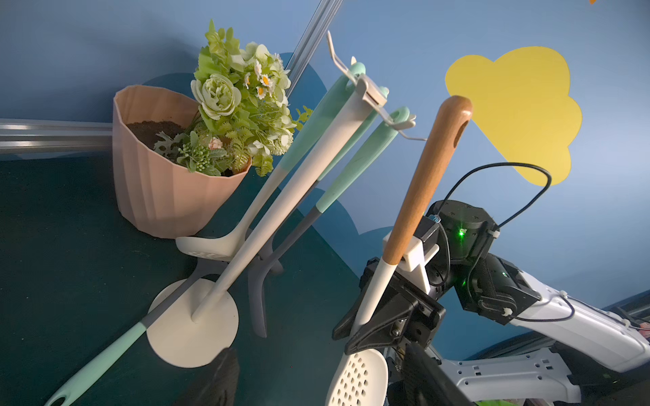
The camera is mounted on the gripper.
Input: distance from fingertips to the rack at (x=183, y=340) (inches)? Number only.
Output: 13.6
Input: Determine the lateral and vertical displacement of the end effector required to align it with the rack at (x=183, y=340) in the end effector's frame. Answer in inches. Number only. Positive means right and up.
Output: (-8.2, -8.6)
